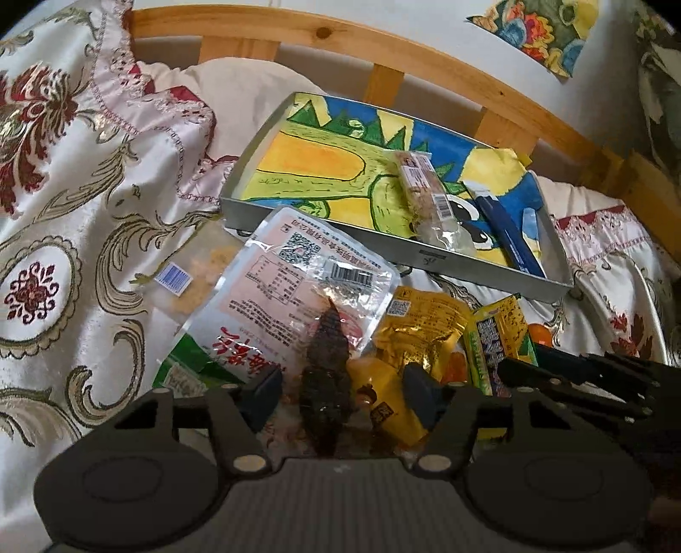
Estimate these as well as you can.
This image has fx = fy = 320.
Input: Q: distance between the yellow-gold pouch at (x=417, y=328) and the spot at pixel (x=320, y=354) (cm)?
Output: 6.6 cm
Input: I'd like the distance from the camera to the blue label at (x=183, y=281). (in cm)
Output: 17.2 cm
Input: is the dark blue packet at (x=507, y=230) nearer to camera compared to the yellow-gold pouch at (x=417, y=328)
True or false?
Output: false
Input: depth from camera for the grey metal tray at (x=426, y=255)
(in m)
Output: 0.257 m
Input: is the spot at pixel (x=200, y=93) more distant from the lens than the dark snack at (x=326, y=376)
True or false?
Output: true
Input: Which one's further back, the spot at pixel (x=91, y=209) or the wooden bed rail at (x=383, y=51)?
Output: the wooden bed rail at (x=383, y=51)
